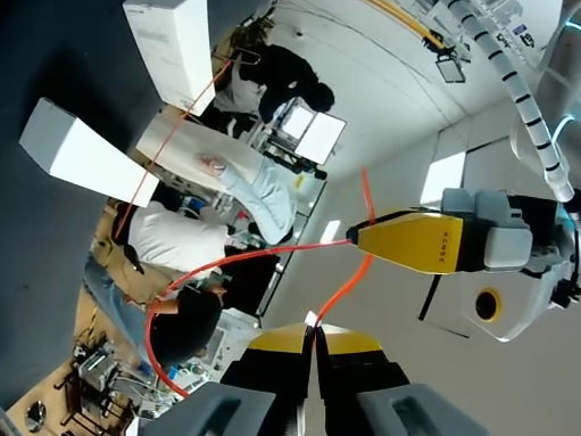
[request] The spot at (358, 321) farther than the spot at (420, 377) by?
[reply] 1.20 m
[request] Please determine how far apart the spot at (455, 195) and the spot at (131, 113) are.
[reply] 0.51 m
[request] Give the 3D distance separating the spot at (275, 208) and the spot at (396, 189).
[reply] 2.57 m
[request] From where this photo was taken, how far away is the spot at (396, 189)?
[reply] 3.21 m
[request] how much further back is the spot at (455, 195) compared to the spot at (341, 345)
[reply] 0.04 m
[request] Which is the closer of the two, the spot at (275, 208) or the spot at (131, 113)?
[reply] the spot at (131, 113)
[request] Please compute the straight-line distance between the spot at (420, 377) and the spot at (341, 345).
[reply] 1.96 m
